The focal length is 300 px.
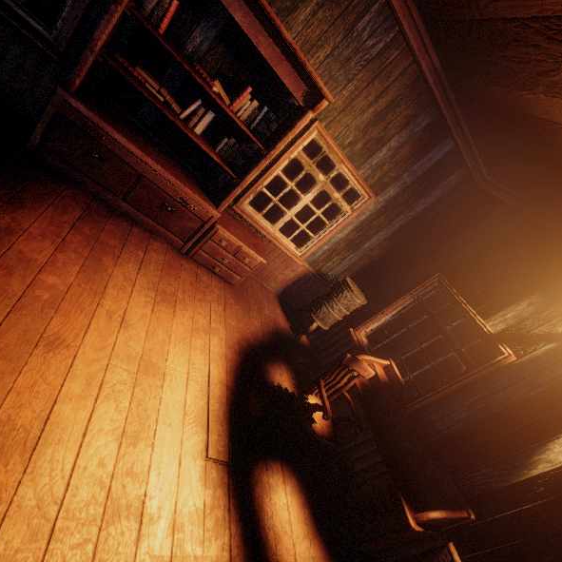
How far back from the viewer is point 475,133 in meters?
4.28

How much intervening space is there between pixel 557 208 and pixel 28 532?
568cm

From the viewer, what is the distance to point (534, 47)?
2463mm

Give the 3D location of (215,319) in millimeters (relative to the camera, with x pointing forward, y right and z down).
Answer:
(3860, -836, 502)

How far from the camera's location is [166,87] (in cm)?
362

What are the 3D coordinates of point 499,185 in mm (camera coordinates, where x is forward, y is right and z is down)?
(4686, 3330, -1440)

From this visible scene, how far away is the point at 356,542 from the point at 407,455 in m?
1.10

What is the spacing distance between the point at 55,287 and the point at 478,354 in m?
14.0

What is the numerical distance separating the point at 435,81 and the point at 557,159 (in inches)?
69.6

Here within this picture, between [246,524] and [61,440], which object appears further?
[246,524]

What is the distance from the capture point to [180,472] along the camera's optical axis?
230 cm

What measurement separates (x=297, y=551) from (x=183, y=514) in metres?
1.22

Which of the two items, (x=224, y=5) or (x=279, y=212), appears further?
(x=279, y=212)

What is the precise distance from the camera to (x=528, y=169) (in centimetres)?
377

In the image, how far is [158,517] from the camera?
1994 mm

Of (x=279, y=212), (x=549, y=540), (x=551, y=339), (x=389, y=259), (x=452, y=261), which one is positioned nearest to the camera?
(x=549, y=540)

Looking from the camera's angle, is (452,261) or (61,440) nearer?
(61,440)

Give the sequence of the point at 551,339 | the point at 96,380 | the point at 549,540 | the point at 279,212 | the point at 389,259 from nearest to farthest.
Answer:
the point at 96,380, the point at 549,540, the point at 551,339, the point at 389,259, the point at 279,212

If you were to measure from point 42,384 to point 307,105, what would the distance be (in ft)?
11.9

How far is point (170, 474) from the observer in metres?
2.24

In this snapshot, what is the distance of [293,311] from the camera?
6003mm

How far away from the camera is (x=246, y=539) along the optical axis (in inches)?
92.8

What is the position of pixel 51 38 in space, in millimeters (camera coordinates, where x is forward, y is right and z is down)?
(3177, -2354, -2485)
